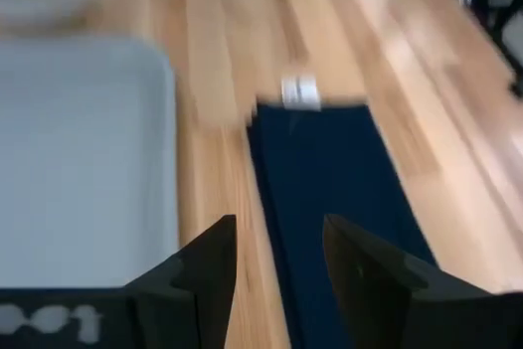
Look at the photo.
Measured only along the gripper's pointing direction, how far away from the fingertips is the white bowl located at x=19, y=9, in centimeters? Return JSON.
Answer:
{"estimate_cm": 23}
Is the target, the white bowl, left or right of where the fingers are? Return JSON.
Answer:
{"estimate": "left"}
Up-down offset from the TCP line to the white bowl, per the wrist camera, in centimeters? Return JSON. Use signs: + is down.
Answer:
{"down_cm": -10}
